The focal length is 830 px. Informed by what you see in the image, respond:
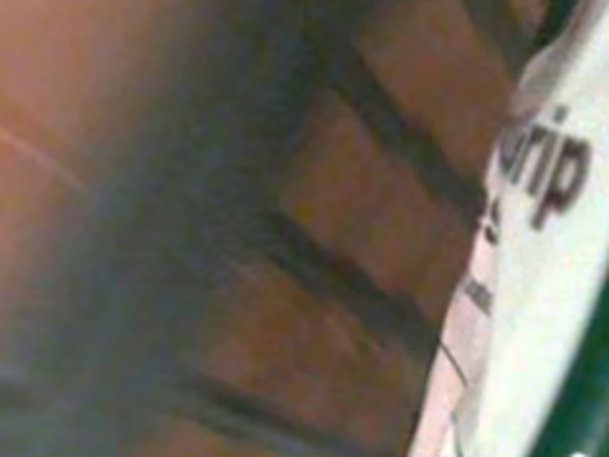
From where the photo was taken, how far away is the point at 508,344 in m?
0.070

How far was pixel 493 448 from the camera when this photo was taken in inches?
2.67

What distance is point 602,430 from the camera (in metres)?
0.060

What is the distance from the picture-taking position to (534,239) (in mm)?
71

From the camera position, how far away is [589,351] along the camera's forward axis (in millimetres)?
63
